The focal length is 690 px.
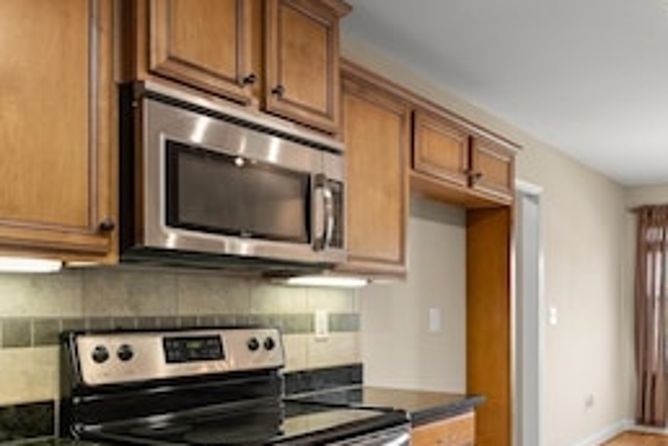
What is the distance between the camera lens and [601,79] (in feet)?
11.6

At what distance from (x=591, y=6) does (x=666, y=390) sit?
15.0 feet

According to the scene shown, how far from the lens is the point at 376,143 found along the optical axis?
2812 mm

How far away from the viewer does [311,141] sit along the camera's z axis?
92.3 inches

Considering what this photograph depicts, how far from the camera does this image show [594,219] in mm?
5725

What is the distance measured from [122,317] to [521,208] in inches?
118

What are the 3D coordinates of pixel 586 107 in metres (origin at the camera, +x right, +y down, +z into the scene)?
(1.54, -0.69, 4.04)

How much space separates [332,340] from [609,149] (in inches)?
124

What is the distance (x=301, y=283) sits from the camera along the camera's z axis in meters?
2.81

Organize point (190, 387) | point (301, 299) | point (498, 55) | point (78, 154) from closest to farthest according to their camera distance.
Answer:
1. point (78, 154)
2. point (190, 387)
3. point (301, 299)
4. point (498, 55)

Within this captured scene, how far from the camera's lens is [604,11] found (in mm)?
2753

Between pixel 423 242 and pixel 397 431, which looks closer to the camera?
pixel 397 431

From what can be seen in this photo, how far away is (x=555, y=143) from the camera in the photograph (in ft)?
16.2

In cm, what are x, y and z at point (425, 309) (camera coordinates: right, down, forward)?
(51, 47, 364)

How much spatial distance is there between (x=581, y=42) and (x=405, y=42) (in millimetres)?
803

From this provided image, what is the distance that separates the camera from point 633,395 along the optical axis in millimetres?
6219

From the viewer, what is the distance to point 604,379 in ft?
19.0

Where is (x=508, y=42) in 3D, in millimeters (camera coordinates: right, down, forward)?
(819, -812, 3152)

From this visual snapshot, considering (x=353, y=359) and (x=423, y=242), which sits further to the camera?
(x=423, y=242)

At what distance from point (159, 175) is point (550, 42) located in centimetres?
199

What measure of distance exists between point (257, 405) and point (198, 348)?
0.30m

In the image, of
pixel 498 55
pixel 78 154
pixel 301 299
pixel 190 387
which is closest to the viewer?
pixel 78 154
